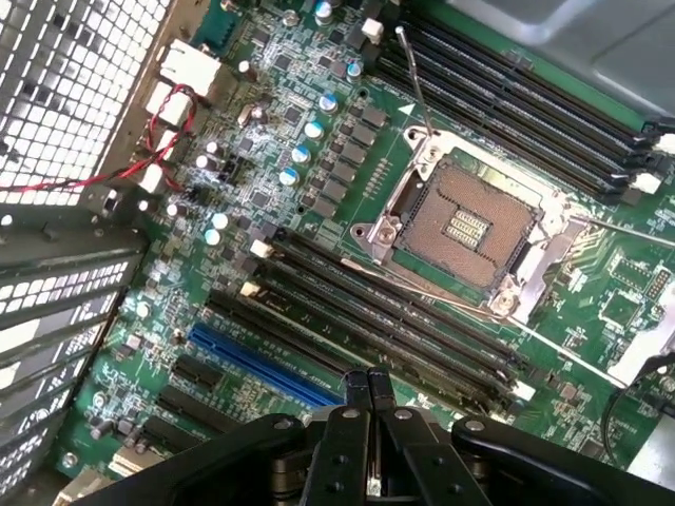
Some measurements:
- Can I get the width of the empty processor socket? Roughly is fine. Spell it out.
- six centimetres
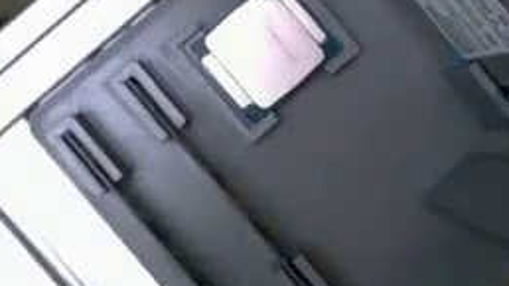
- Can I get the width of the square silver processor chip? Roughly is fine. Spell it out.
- five centimetres
